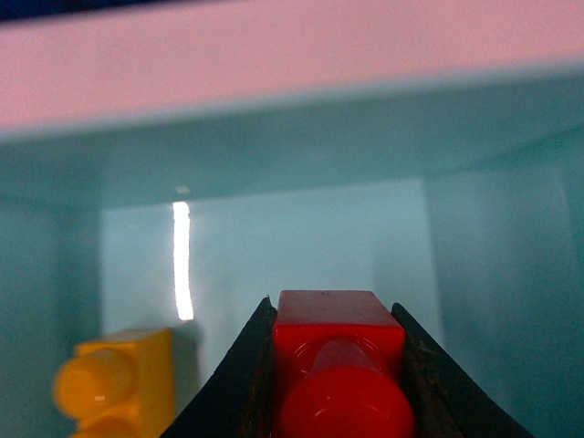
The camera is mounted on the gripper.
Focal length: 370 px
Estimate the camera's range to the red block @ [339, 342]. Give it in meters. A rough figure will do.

Looks like 0.08 meters.

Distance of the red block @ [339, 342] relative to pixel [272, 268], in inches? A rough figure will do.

I'd say 5 inches.

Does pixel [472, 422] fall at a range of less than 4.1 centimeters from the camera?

No

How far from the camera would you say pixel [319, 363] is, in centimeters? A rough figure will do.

Around 7 centimeters.

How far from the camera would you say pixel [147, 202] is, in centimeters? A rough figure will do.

Looks like 21 centimeters.

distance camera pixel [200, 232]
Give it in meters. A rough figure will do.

Approximately 0.22 meters.

